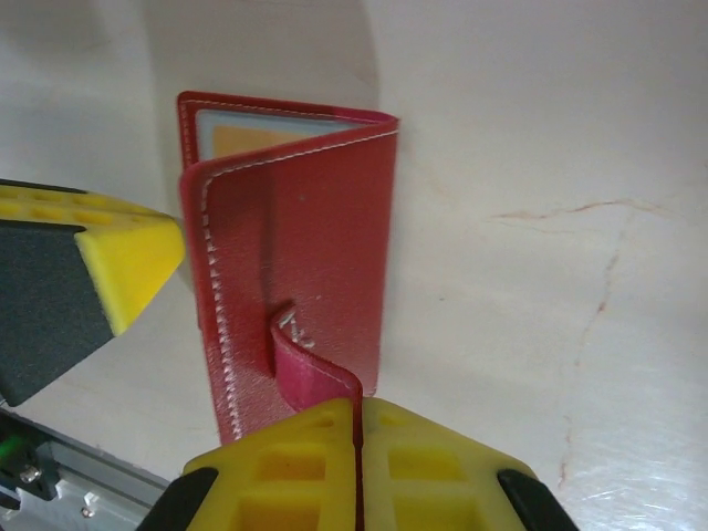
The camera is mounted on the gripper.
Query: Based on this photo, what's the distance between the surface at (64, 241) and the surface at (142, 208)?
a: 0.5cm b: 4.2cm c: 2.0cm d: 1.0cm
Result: b
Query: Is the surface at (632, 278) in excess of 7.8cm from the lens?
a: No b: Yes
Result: b
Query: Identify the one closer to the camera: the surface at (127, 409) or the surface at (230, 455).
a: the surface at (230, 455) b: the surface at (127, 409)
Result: a
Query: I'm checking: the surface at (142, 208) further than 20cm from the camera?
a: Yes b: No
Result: b
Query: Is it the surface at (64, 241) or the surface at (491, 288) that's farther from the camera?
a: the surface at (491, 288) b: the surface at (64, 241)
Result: a
